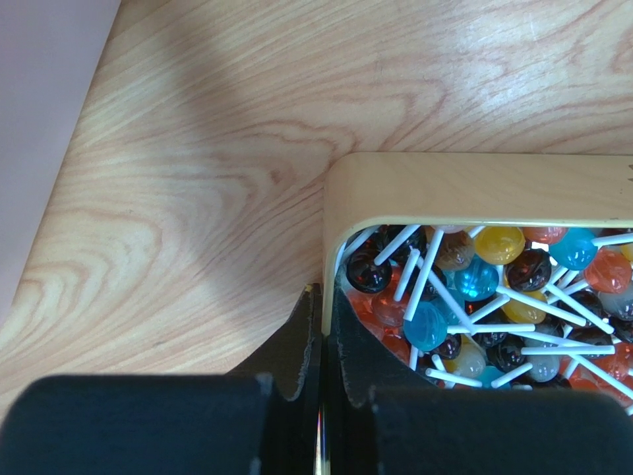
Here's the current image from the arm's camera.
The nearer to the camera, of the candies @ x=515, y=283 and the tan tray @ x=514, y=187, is the tan tray.
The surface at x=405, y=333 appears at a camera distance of 13.7 centimeters.
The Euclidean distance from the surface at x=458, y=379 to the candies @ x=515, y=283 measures 3.8 centimeters.
